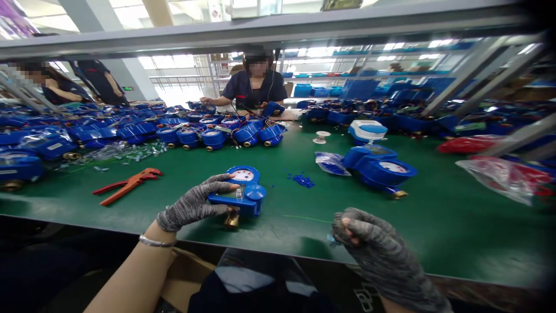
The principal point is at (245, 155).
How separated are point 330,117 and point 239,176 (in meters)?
0.790

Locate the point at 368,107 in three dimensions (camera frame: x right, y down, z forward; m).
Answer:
(0.787, -0.410, 0.859)

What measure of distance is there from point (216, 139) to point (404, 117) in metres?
0.952

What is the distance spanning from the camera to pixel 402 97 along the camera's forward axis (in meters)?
0.781

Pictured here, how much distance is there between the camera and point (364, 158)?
377 mm

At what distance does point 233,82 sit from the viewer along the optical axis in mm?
1124

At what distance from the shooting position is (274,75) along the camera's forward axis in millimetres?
1154

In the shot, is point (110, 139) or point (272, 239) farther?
point (110, 139)

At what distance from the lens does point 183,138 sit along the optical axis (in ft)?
1.915

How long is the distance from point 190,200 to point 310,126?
88.9 cm

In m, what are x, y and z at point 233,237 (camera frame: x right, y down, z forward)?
(-0.025, 0.239, 0.300)

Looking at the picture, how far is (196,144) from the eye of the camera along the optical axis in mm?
595

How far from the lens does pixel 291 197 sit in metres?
0.458

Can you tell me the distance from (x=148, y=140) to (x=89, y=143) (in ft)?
0.944

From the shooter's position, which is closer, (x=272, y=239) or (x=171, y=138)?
(x=272, y=239)

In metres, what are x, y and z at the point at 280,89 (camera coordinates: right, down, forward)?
(0.321, -0.819, 1.246)

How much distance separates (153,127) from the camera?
0.693 metres

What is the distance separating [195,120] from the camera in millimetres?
771

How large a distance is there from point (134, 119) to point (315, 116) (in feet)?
3.564

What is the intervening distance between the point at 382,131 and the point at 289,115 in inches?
21.61
